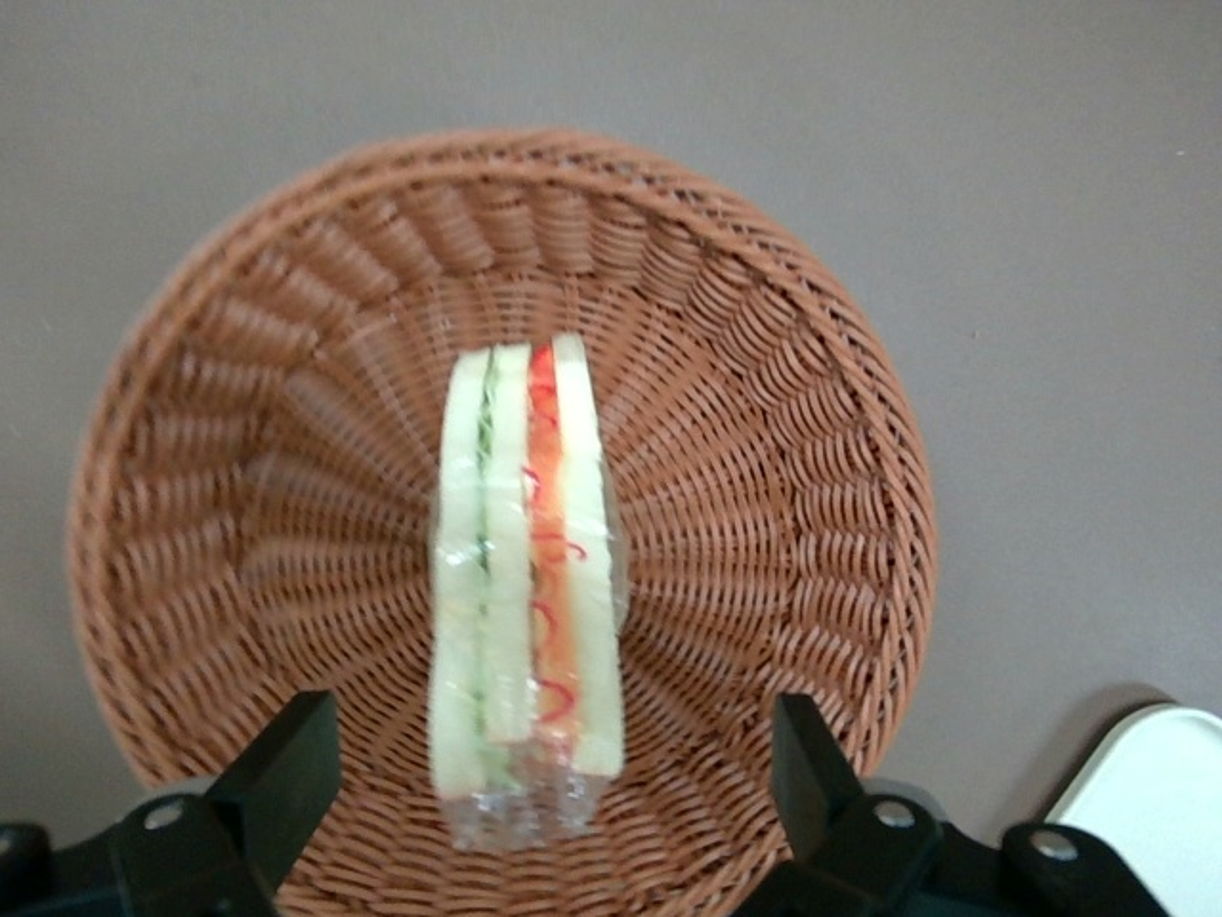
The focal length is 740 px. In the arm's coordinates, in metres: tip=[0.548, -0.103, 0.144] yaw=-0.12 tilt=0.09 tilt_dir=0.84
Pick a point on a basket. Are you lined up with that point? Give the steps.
Basket: at (235, 587)
Spot straight below the gripper: (562, 658)
Error right in the image: about -0.128 m
Error up in the image: about -0.003 m
Image right, in the arm's axes = (cos(yaw), sin(yaw)) = (cos(-0.12), sin(-0.12)) = (0.993, -0.120)
Image up, in the arm's axes = (-sin(yaw), cos(yaw)) = (0.120, 0.993)
Move = error right * image right + error up * image up = -0.128 * (0.993, -0.120) + (-0.003) * (0.120, 0.993) = (-0.127, 0.012) m
Target = tip + move = (0.548, -0.103) + (-0.127, 0.012) = (0.421, -0.091) m
Distance to move = sqrt((-0.127)^2 + 0.012^2) = 0.128 m
Lined up (within 0.02 m)? 0.128 >= 0.02, so no
